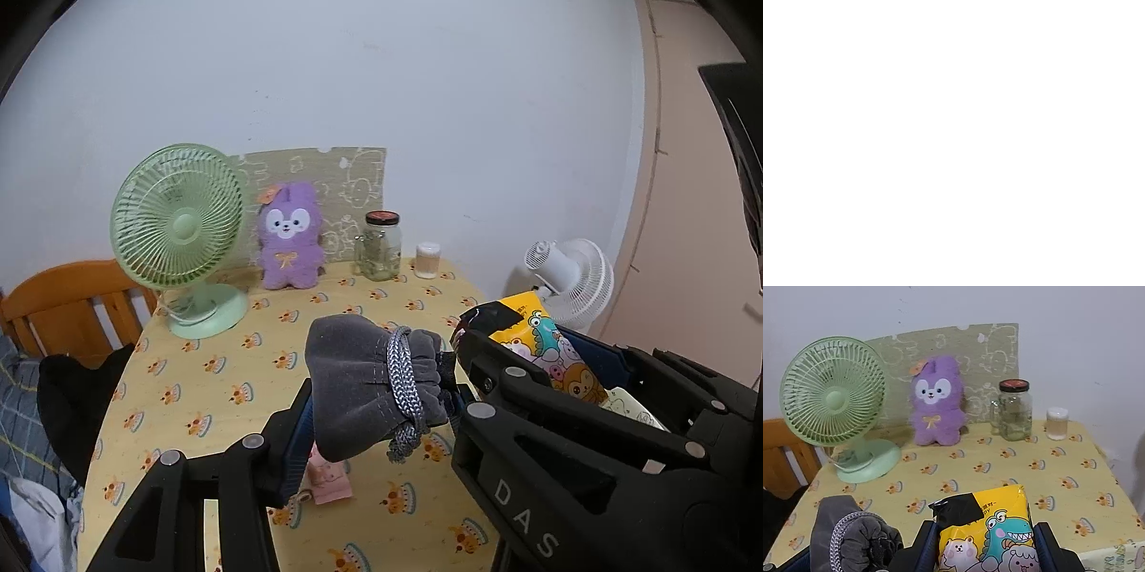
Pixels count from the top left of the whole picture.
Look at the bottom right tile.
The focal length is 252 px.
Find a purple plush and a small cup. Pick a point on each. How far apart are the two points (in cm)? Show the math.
Purple plush: at (937, 406), depth ≈ 58.2 cm
Small cup: at (1057, 423), depth ≈ 59.6 cm
Gap across the image ≈ 29.6 cm
Depth gap = 59.6 − 58.2 = 1.4 cm
Straight-line distance = √(gap across the image² + depth gap²) = √(29.6² + 1.4²) = 29.6 cm
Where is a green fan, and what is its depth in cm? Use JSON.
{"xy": [839, 406], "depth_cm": 38.6}
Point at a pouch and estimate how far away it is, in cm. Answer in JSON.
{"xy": [851, 549], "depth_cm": 9.8}
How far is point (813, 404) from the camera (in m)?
0.362
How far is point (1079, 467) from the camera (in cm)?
51.5
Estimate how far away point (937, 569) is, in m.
0.103
